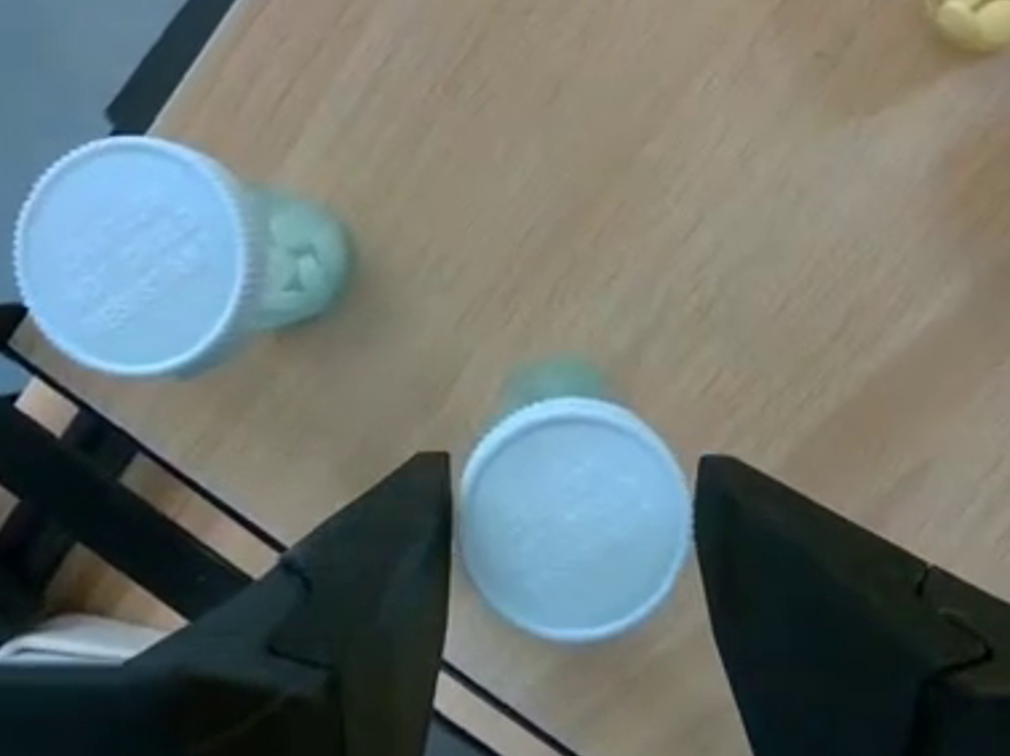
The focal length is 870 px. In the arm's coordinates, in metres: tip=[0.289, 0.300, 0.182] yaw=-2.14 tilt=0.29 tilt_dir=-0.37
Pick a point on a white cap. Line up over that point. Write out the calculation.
White cap: pixel (573, 508)
Going straight down, the gripper lands at: (590, 497)
Gap right in the picture ≈ -0.002 m
Gap up in the picture ≈ 0.003 m
Picture right, in the arm's axes = (cos(yaw), sin(yaw)) = (cos(-2.14), sin(-2.14)) = (-0.539, -0.842)
Picture up, in the arm's axes = (-sin(yaw), cos(yaw)) = (0.842, -0.539)
Move = gap right × picture right + gap up × picture up = -0.002 × (-0.539, -0.842) + 0.003 × (0.842, -0.539) = (0.004, 0.000) m
Goal = tip + move = (0.289, 0.300) + (0.004, 0.000) = (0.293, 0.300) m
Distance to move = √(0.004² + 0.000²) = 0.004 m
Lined up already (within 0.02 m)? 0.004 < 0.02, so yes
